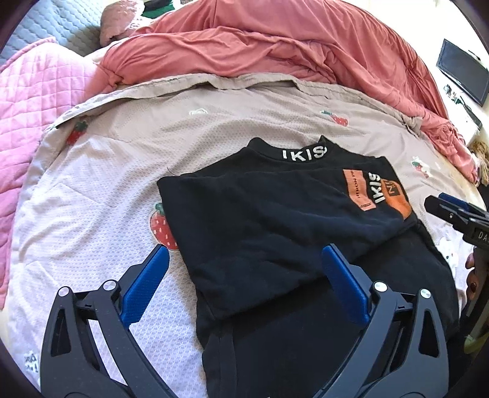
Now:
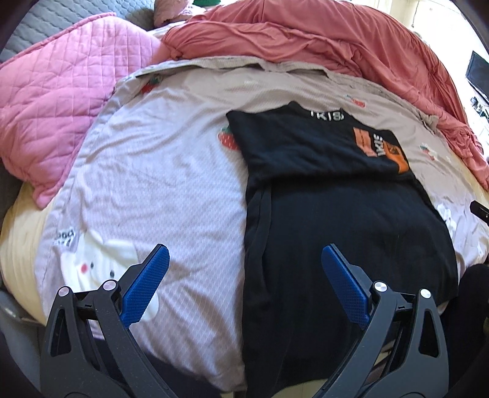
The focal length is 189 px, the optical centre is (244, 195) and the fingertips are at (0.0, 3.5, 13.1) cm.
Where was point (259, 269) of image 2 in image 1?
out of view
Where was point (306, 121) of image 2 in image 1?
[276, 176]
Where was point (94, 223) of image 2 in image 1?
out of view
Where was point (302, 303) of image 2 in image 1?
out of view
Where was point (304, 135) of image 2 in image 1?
[275, 210]
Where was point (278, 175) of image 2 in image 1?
[239, 311]
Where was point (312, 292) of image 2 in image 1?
out of view
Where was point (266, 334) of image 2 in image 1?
out of view
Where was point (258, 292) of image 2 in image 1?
out of view
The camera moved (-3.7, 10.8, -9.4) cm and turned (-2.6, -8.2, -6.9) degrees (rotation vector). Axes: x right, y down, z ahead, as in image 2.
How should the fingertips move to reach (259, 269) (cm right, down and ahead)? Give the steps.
In image 1: out of view, so can't triangulate
Estimated depth ≈ 16.1 cm
Right of the camera ≈ 1.4 cm
Down from the camera ≈ 6.7 cm
From the fingertips = (right, down, depth) - fingertips = (1.4, 6.7, 16.1) - (0.0, 3.5, 13.1) = (1.4, 3.2, 3.0) cm
Between the fingers? no
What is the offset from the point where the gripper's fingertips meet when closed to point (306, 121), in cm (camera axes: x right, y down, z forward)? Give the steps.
In image 1: (276, 176)
Lens distortion: too large to triangulate
Estimated depth ≈ 30.4 cm
Right of the camera ≈ 11.0 cm
Down from the camera ≈ -13.2 cm
From the fingertips = (right, down, depth) - fingertips = (11.0, -13.2, 30.4) - (0.0, 3.5, 13.1) = (11.0, -16.7, 17.3) cm
Between the fingers? no
